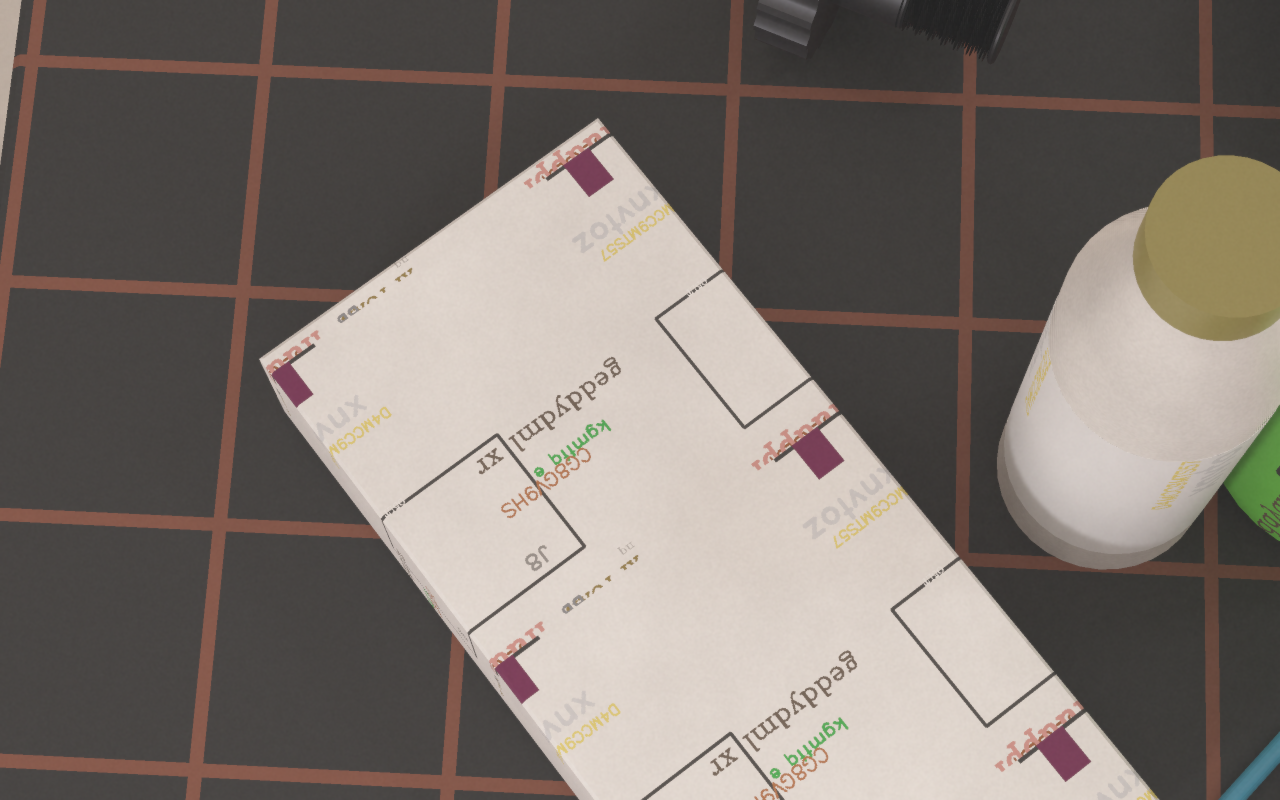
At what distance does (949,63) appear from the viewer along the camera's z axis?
642 millimetres

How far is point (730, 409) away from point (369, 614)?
0.097 meters

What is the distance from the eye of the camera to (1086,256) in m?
0.510

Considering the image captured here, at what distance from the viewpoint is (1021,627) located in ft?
1.974

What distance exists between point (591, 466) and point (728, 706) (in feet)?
0.193

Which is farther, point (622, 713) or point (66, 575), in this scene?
point (66, 575)

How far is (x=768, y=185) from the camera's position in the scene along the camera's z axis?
0.633 meters

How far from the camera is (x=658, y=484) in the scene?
1.871ft

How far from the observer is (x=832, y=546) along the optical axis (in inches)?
22.28

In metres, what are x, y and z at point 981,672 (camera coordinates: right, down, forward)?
(0.071, 0.056, 0.558)

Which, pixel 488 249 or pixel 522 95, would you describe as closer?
pixel 488 249

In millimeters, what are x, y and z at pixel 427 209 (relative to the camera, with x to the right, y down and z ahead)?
(-50, -45, 633)

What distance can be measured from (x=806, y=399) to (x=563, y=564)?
6.3 centimetres

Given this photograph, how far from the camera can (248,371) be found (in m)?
0.622

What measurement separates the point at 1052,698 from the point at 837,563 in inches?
2.05

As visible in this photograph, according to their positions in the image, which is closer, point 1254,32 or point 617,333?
point 617,333

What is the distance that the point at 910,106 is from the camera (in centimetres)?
63.8

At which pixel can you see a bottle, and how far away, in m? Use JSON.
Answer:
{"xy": [1150, 370], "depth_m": 0.492}
